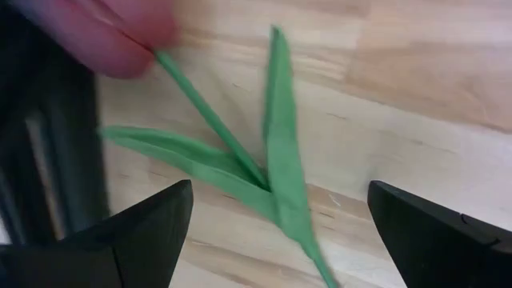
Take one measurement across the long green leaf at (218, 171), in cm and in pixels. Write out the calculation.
Actual span ≈ 8.5 cm
Endpoints: (130, 127), (272, 198)
Apparent span = √((272 - 130)² + (198 - 127)²) = 159 px
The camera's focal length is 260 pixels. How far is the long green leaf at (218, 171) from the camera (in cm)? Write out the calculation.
Depth = focal length × actual span / apparent span = 260 × 8.5 / 159 = 13.9 cm
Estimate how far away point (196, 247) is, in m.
0.171
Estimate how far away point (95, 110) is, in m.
0.140
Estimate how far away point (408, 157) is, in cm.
10.3
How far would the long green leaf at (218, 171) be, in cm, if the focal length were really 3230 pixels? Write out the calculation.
Depth = focal length × actual span / apparent span = 3230 × 8.5 / 159 = 172.7 cm
